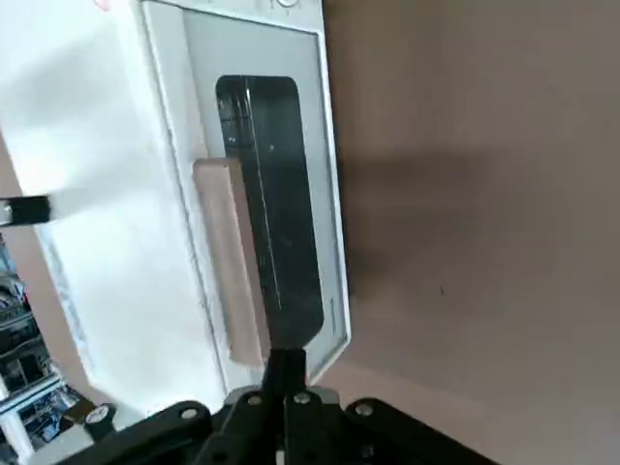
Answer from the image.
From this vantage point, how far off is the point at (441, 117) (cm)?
30.9
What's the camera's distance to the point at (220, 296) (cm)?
23.4
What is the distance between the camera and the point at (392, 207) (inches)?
14.1
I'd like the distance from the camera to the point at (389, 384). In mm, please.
430
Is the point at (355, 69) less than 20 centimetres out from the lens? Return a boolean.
false
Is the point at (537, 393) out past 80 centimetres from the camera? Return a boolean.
false
